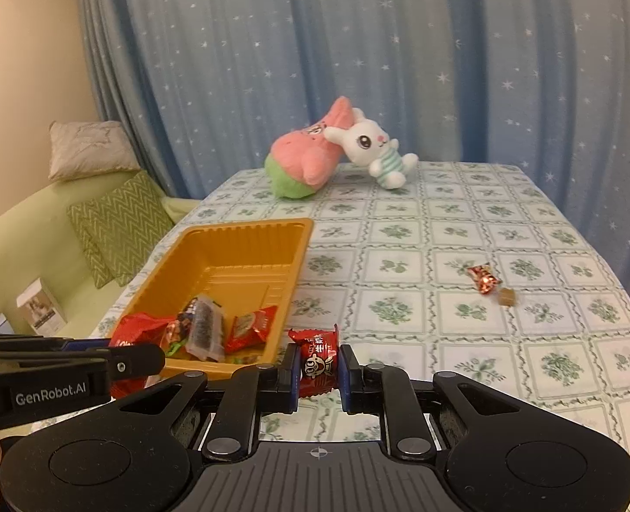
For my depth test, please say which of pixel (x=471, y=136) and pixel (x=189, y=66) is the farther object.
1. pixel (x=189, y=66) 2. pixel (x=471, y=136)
1
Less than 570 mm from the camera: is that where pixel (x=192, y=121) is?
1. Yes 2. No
2
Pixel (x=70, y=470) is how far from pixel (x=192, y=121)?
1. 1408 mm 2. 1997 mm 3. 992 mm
1
